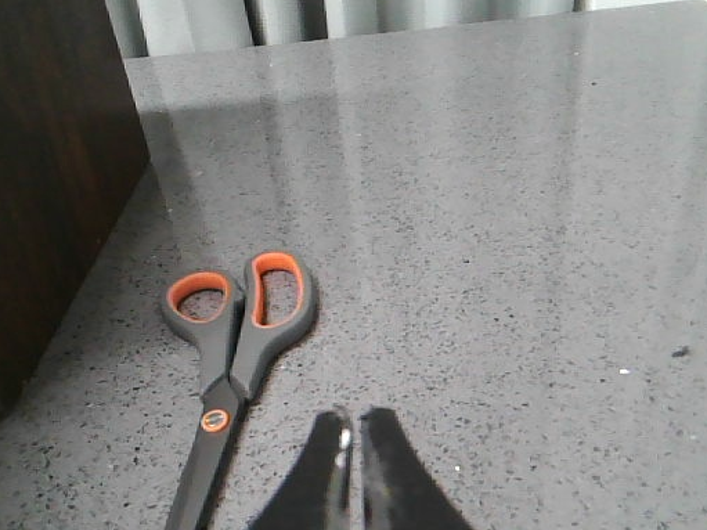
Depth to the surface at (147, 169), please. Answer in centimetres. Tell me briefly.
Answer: Somewhere near 48.8 cm.
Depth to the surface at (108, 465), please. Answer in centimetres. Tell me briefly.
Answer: Somewhere near 26.8 cm.
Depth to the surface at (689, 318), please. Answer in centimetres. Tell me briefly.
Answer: Somewhere near 30.6 cm.
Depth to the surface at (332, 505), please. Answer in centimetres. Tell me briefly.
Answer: Somewhere near 8.2 cm.
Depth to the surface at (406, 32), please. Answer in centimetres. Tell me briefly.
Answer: Somewhere near 69.5 cm.
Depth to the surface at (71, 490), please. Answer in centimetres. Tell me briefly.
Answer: Somewhere near 26.0 cm.
